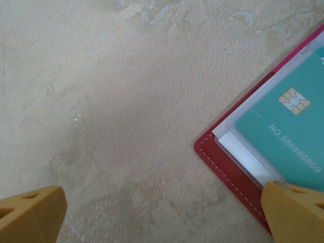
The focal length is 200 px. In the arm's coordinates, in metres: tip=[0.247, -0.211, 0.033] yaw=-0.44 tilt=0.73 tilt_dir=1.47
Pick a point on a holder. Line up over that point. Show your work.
Holder: at (223, 162)
Going straight down, the gripper lands at: (171, 187)
Offset right in the image ≈ 0.029 m
Offset up in the image ≈ 0.015 m
Image right, in the arm's axes = (cos(yaw), sin(yaw)) = (cos(-0.44), sin(-0.44)) = (0.905, -0.426)
Image up, in the arm's axes = (-sin(yaw), cos(yaw)) = (0.426, 0.905)
Move = offset right × image right + offset up × image up = 0.029 × (0.905, -0.426) + 0.015 × (0.426, 0.905) = (0.033, 0.001) m
Target = tip + move = (0.247, -0.211) + (0.033, 0.001) = (0.280, -0.210) m
Length of the move = √(0.033² + 0.001²) = 0.033 m
Lined up to begin with (within 0.02 m)? 0.033 ≥ 0.02, so no
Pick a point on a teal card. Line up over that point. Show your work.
Teal card: at (283, 127)
Going straight down, the gripper lands at: (171, 187)
Offset right in the image ≈ 0.058 m
Offset up in the image ≈ 0.030 m
Image right, in the arm's axes = (cos(yaw), sin(yaw)) = (cos(-0.44), sin(-0.44)) = (0.905, -0.426)
Image up, in the arm's axes = (-sin(yaw), cos(yaw)) = (0.426, 0.905)
Move = offset right × image right + offset up × image up = 0.058 × (0.905, -0.426) + 0.030 × (0.426, 0.905) = (0.065, 0.002) m
Target = tip + move = (0.247, -0.211) + (0.065, 0.002) = (0.312, -0.209) m
Length of the move = √(0.065² + 0.002²) = 0.065 m
Lined up to begin with (within 0.02 m)? 0.065 ≥ 0.02, so no
